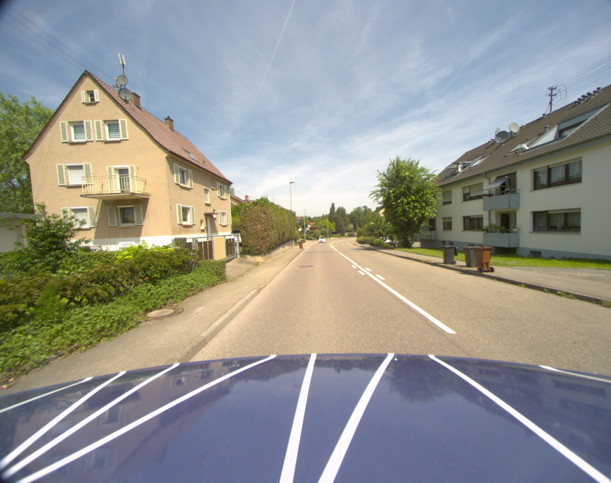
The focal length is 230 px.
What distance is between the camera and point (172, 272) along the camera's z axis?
19.7ft

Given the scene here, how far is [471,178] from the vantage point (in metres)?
18.4

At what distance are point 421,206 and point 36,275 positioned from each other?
23.7 metres

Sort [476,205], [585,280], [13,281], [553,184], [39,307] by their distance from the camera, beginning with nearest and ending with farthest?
1. [39,307]
2. [13,281]
3. [585,280]
4. [553,184]
5. [476,205]

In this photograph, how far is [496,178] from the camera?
16.6 metres

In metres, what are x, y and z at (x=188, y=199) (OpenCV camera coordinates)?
(-8.59, -3.13, 17.17)

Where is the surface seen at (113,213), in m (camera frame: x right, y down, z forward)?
(-12.18, -1.80, 15.07)

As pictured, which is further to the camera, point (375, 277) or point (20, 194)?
point (20, 194)

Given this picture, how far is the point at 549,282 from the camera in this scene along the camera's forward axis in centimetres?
683

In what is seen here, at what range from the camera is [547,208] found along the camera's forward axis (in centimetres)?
1298

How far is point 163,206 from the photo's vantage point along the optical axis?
14.9 m

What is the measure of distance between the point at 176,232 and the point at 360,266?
40.1 ft

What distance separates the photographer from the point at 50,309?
3.32m

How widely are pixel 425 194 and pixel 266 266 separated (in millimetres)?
16142

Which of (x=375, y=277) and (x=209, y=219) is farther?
(x=209, y=219)

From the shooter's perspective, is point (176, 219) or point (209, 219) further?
point (209, 219)

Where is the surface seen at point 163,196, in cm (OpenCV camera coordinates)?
(-898, -284, 1485)

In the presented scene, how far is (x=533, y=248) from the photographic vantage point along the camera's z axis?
1390cm

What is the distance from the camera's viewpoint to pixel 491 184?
16.9 metres

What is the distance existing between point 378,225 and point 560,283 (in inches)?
993

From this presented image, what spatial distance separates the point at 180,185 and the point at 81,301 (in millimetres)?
14533

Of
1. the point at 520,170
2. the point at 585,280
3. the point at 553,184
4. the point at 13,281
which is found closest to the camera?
the point at 13,281

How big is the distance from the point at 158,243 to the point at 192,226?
2.82m
